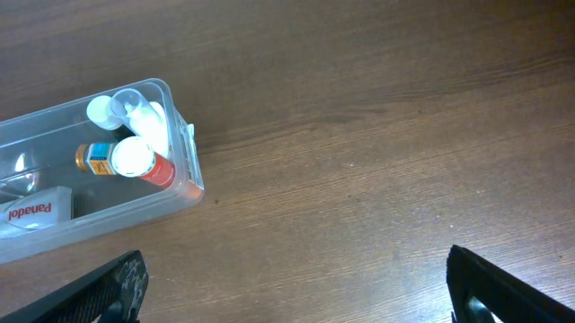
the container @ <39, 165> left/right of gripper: left
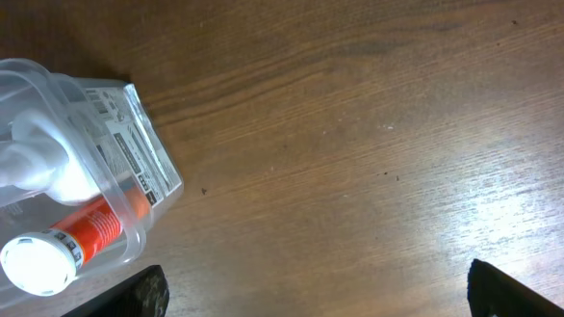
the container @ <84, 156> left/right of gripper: left
